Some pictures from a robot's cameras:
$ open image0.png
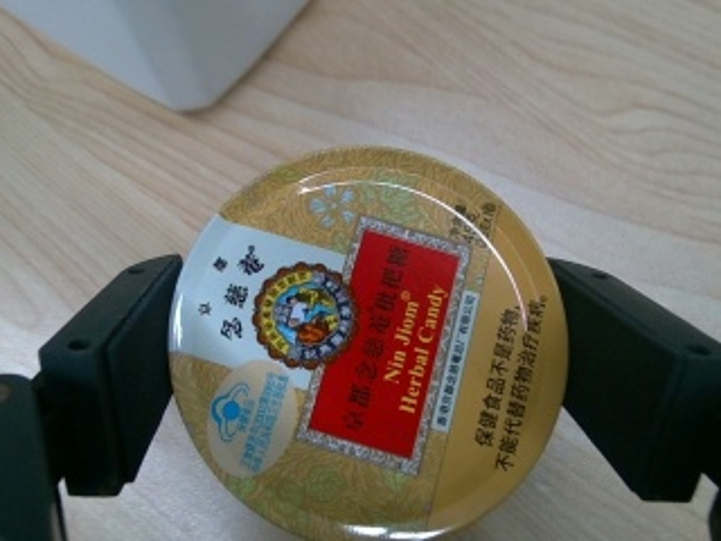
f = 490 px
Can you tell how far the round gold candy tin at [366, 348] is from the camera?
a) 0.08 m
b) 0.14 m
a
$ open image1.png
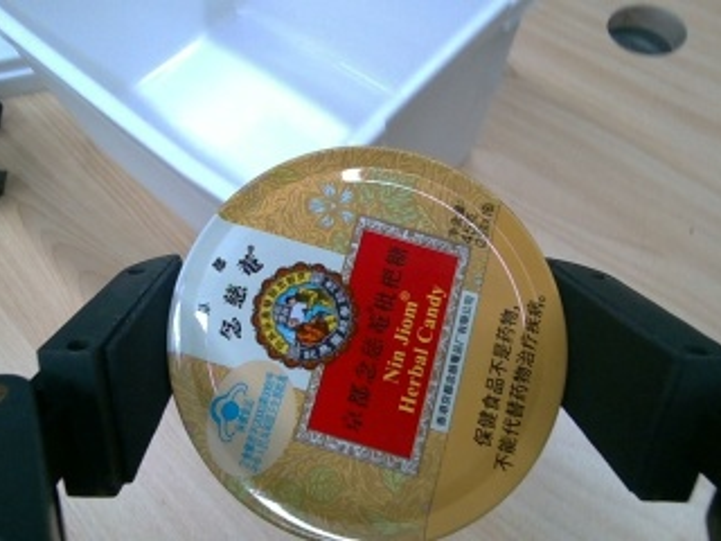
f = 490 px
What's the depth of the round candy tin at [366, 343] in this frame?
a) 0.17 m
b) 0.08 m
b
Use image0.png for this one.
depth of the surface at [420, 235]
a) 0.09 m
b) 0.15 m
a
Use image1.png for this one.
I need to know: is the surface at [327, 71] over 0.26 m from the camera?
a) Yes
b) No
a
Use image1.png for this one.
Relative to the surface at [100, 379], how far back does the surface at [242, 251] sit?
0.02 m.
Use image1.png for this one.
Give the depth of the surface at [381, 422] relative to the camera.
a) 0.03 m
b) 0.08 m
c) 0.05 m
b
